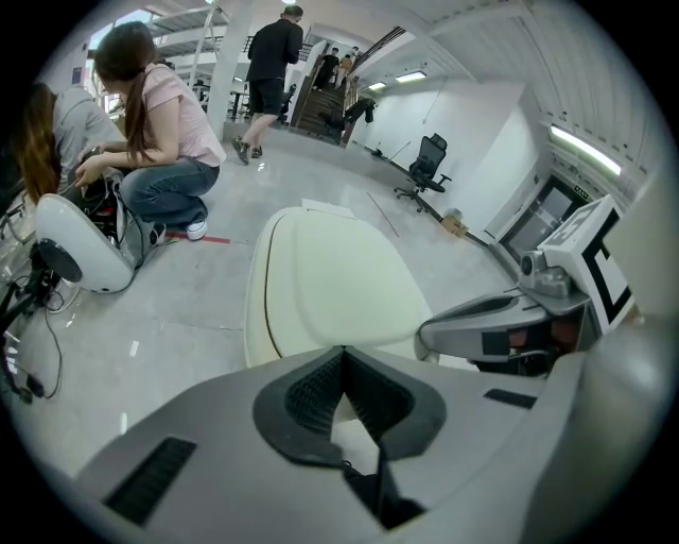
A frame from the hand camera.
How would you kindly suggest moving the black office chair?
Roll it gently by its backrest.
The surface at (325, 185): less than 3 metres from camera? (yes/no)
Yes.
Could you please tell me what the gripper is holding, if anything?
The gripper does not appear to be holding anything.
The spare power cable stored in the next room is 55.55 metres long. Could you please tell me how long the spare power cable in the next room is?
The spare power cable is 55.55 metres long.
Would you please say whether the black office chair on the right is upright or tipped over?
The black office chair is standing upright.
